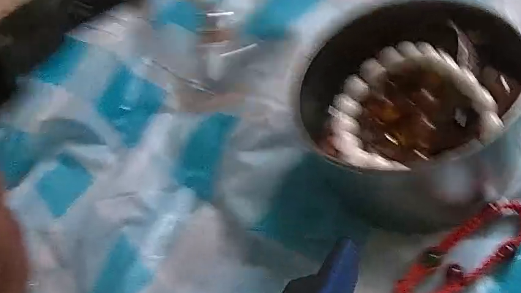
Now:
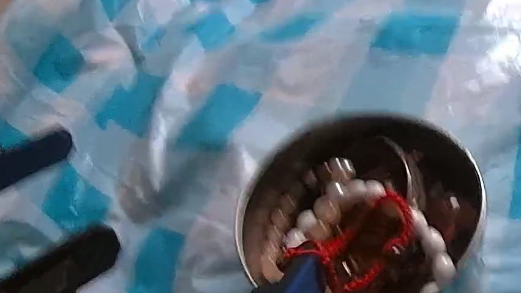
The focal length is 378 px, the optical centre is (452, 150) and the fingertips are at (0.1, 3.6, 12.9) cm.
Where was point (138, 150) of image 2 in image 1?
[196, 46]
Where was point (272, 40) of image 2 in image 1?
out of view
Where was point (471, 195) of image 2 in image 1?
out of view
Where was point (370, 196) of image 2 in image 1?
[426, 60]
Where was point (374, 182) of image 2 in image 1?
[431, 49]
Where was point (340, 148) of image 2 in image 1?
[400, 30]
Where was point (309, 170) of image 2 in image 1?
[368, 47]
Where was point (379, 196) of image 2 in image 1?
[434, 60]
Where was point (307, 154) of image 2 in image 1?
[367, 32]
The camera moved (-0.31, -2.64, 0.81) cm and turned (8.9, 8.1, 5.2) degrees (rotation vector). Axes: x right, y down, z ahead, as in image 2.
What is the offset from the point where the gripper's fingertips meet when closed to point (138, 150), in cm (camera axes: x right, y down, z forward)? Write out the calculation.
Same point in image 1: (196, 46)
Lens distortion: too large to triangulate
Estimated depth ≈ 21.0 cm
Right of the camera ≈ -23.5 cm
Down from the camera ≈ 0.0 cm
Offset = (right, down, depth) − fingertips = (-23.5, 0.0, 21.0) − (0.1, 3.6, 12.9) = (-23.6, -3.6, 8.1) cm
If I closed now, would that point be between the fingertips? no
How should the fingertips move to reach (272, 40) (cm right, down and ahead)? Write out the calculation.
Same point in image 1: out of view, so can't triangulate
Estimated depth ≈ 26.8 cm
Right of the camera ≈ -14.4 cm
Down from the camera ≈ -8.8 cm
Offset = (right, down, depth) − fingertips = (-14.4, -8.8, 26.8) − (0.1, 3.6, 12.9) = (-14.5, -12.4, 13.9) cm
If I closed now, would that point be between the fingertips? no
